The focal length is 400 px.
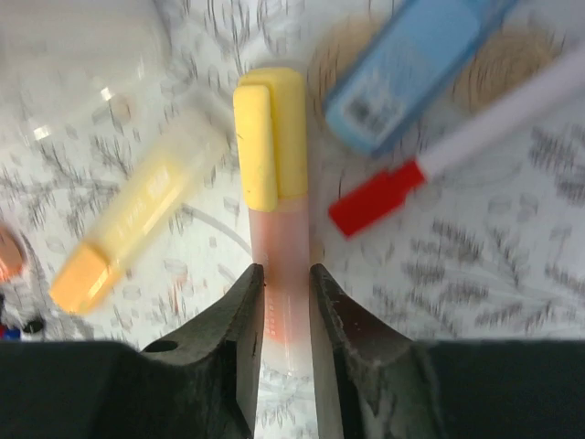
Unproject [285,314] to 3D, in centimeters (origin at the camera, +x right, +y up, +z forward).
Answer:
(-0.3, -3.7, 15.5)

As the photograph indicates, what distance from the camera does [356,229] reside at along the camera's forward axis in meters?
0.136

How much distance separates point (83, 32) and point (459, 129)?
113 mm

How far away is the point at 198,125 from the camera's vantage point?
14.8cm

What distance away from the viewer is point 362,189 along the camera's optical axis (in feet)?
0.432

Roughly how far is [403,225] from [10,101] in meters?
0.171

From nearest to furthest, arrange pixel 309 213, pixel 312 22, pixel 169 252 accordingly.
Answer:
pixel 312 22
pixel 309 213
pixel 169 252

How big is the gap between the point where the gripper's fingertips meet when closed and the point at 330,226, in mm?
24

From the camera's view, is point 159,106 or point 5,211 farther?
point 5,211

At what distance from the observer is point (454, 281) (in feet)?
0.476

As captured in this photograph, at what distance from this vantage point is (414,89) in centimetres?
11.5

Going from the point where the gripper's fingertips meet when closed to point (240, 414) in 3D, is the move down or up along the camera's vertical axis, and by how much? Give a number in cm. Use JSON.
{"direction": "down", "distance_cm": 1.8}

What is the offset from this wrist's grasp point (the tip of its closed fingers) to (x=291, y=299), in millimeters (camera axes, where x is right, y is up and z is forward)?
(2, -11, 3)

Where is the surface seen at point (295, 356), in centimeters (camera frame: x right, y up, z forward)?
(0.1, -5.8, 16.6)

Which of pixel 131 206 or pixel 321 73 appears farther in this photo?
pixel 131 206

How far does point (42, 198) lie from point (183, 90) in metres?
0.094

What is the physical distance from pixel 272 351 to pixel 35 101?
0.478ft

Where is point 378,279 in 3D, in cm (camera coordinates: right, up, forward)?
(3.3, -2.3, 15.3)

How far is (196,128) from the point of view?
149mm

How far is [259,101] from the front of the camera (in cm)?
11.8

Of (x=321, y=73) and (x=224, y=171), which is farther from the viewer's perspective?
(x=224, y=171)

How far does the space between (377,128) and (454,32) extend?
1.28 inches

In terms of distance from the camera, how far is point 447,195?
0.135 m

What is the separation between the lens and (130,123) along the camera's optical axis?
0.515 feet

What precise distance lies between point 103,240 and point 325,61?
0.113 meters

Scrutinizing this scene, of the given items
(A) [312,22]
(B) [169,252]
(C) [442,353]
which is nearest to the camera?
(C) [442,353]

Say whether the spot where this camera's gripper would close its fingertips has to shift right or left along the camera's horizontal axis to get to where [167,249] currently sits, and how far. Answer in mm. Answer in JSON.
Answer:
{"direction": "left", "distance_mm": 53}
